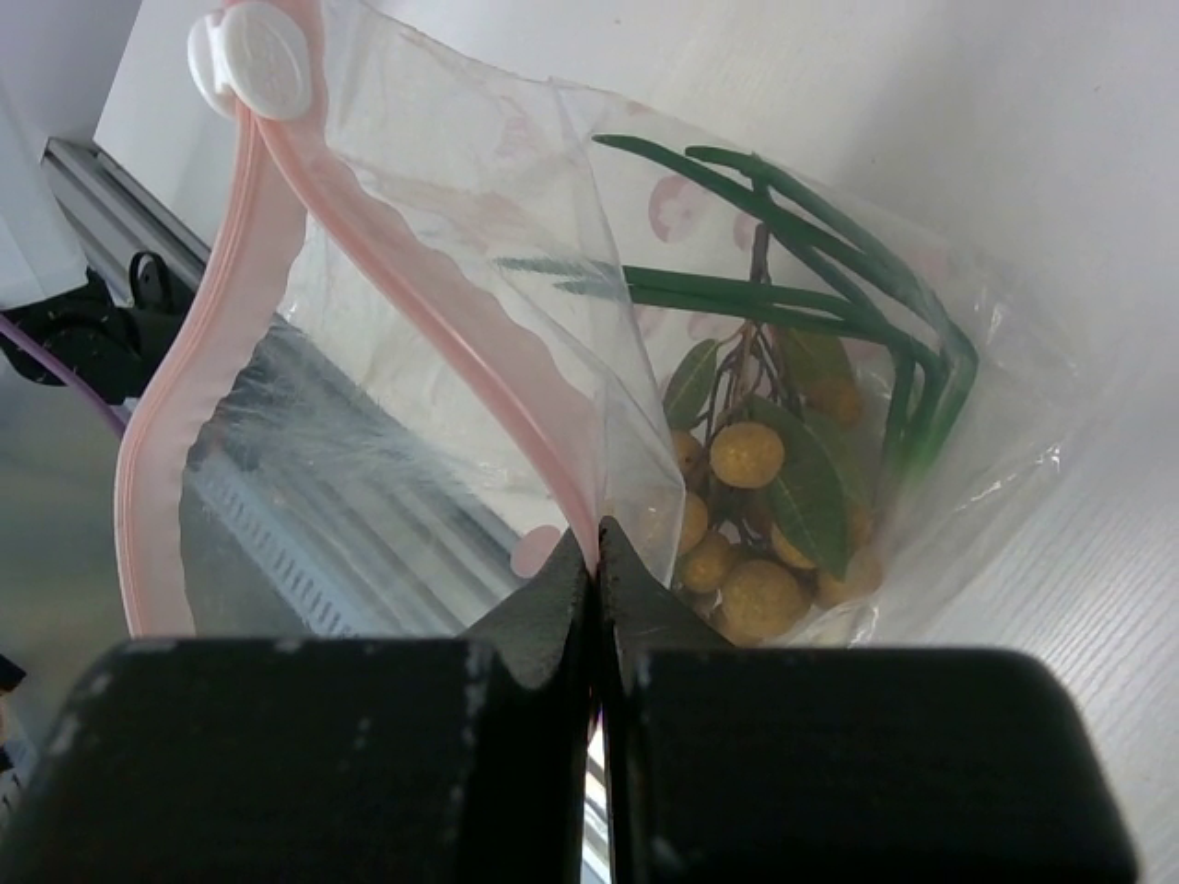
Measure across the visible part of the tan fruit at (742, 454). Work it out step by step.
Physical size ≈ 3.5 cm
Opposite edges: (710, 454), (783, 454)
Apparent size = 783 - 710 = 73 px
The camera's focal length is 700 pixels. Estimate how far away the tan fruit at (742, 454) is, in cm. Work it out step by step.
Distance from the camera = focal length · physical size / apparent size = 700 · 3.5 / 73 = 33.6 cm
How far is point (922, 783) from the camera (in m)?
0.04
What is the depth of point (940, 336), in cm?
33.3
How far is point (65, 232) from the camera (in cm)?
40.0
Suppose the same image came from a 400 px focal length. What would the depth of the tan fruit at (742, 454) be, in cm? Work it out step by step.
Distance from the camera = focal length · physical size / apparent size = 400 · 3.5 / 73 = 19.2 cm
